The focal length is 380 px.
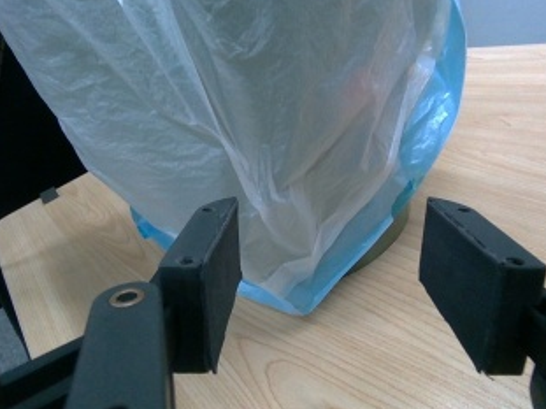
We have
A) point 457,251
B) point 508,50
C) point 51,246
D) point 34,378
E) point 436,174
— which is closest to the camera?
point 34,378

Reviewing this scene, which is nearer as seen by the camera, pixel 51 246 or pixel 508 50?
pixel 51 246

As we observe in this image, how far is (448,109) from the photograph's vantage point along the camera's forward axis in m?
0.22

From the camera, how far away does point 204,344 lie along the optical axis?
0.247 feet

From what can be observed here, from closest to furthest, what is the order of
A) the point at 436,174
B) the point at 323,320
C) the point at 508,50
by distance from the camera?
the point at 323,320 → the point at 436,174 → the point at 508,50

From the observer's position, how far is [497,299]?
0.07 metres

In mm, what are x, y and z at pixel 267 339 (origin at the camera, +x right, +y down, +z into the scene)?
(-3, 75, 214)

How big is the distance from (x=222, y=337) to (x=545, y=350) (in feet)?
0.21

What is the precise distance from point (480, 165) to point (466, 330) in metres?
0.24

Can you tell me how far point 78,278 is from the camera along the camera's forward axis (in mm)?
335

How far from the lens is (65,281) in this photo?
0.34m

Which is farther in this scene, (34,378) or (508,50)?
(508,50)

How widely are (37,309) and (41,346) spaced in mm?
50

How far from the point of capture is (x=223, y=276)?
0.09m

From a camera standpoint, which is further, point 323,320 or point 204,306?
point 323,320

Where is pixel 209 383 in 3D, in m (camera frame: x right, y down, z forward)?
(-0.033, 0.094, 0.203)

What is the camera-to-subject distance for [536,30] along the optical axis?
1.48m

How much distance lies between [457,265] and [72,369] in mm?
79

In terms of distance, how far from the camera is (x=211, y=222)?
9.2 centimetres

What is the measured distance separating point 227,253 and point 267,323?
14.4 centimetres

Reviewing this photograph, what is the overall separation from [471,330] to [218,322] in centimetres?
5.4

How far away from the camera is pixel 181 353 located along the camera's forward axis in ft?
0.25

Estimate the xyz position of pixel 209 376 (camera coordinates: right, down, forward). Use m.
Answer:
(-0.033, 0.092, 0.206)
